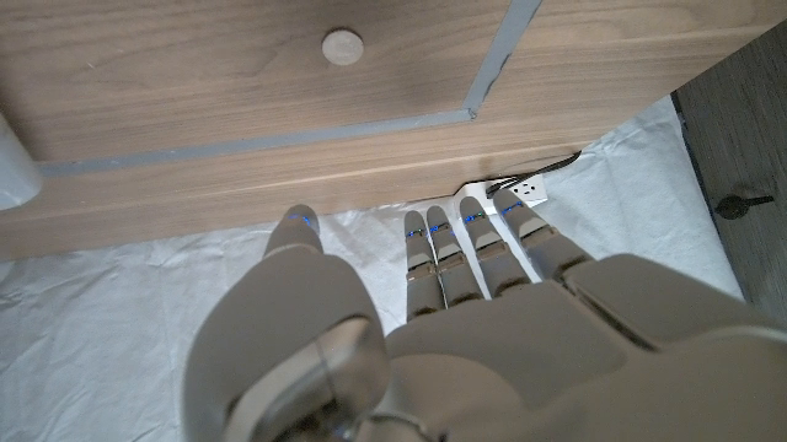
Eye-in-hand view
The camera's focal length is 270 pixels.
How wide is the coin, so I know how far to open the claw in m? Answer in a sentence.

The breadth of the coin is about 0.023 m.

